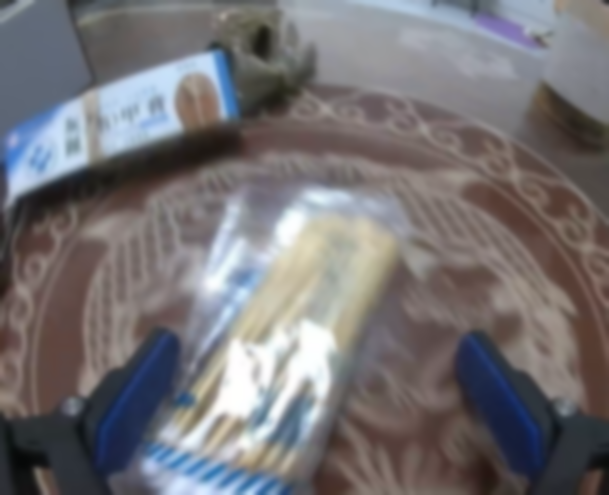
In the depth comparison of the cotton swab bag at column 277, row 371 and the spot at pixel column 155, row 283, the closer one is the cotton swab bag at column 277, row 371.
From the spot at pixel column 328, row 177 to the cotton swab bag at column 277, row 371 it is 0.099 m.
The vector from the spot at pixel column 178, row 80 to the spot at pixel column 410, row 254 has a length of 0.143 m.
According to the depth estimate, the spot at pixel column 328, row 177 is 0.166 m from the camera.
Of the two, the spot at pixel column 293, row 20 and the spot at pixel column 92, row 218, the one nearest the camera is the spot at pixel column 92, row 218.
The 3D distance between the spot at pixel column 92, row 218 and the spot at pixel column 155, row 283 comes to 0.061 m.
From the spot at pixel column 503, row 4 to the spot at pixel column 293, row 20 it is 2.551 m.
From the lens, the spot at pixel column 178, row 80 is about 0.157 m away.
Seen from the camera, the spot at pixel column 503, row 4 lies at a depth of 1.735 m.
